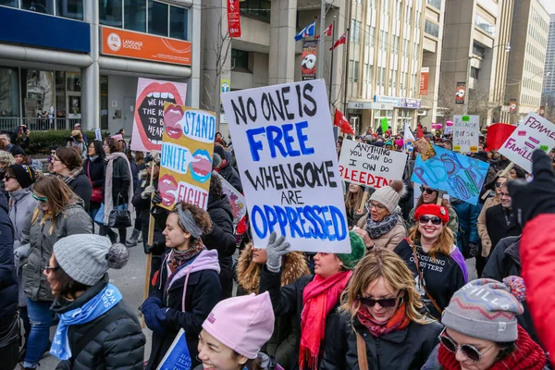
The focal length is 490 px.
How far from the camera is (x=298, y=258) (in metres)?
3.58

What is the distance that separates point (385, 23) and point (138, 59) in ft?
91.9

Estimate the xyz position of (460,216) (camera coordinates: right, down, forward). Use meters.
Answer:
(2.60, 0.45, 6.95)

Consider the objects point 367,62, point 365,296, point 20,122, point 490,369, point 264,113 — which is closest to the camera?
point 490,369

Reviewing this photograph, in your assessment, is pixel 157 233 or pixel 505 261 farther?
pixel 157 233

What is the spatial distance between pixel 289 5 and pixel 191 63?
8788 millimetres

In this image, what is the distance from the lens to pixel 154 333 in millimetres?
3377

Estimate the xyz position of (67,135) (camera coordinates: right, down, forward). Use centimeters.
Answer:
(-866, -204, 2012)

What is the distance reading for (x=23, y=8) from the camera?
63.7 feet

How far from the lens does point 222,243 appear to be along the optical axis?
14.3ft

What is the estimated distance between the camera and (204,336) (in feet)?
7.78

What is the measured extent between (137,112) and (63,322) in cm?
396

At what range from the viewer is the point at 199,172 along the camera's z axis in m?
4.62

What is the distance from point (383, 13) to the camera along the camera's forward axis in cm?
4441

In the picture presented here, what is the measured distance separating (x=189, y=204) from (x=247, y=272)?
2.31 feet

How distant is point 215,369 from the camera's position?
232 cm

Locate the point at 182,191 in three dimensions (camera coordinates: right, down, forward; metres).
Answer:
(-0.91, 0.06, 4.69)

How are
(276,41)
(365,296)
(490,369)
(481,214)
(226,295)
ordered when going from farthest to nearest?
(276,41), (481,214), (226,295), (365,296), (490,369)

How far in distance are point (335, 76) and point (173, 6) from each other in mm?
14775

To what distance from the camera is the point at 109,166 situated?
7.86 metres

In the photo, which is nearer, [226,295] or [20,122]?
[226,295]

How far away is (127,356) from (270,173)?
1342 millimetres

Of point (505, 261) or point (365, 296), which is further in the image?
point (505, 261)
